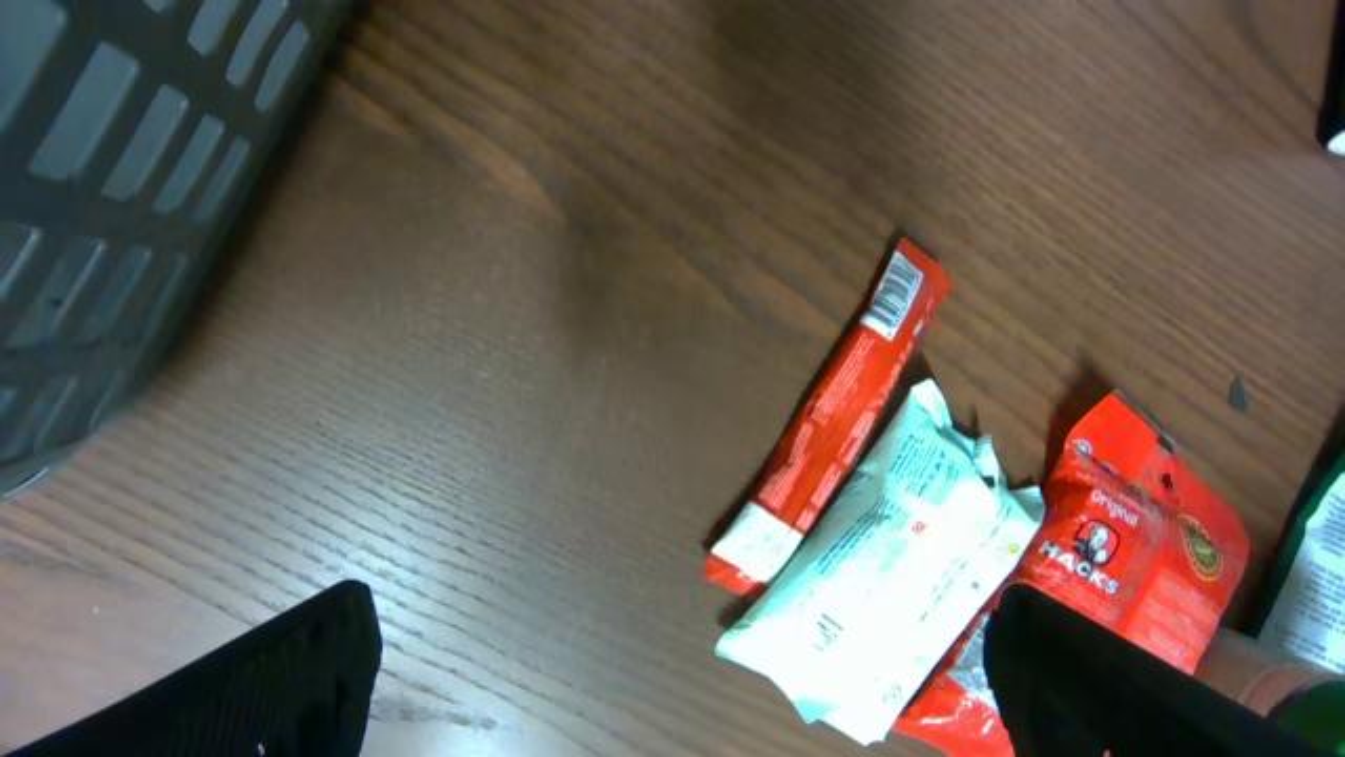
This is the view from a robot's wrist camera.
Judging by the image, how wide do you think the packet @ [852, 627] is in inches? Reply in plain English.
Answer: A grasp on the packet @ [852, 627] requires a jaw opening of about 3 inches.
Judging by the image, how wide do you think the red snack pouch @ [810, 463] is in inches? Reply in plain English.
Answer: A grasp on the red snack pouch @ [810, 463] requires a jaw opening of about 1 inch.
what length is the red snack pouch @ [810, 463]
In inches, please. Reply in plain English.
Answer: The overall length of the red snack pouch @ [810, 463] works out to 6 inches.
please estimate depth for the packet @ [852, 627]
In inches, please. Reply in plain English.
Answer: The range from the camera to the packet @ [852, 627] is 10 inches.
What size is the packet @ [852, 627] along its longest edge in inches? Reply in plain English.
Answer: Physically, the packet @ [852, 627] is about 5 inches in length.
